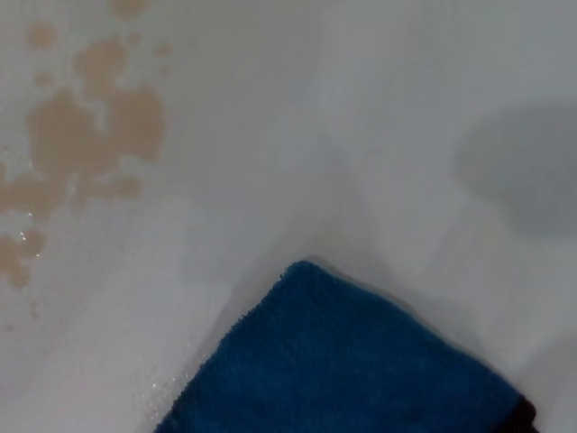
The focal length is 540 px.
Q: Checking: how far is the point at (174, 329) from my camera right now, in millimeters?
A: 213
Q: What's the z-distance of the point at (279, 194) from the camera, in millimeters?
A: 220
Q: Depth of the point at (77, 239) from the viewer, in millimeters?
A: 215
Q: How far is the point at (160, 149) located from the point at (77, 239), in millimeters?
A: 48
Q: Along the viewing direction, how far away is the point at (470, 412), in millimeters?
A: 211
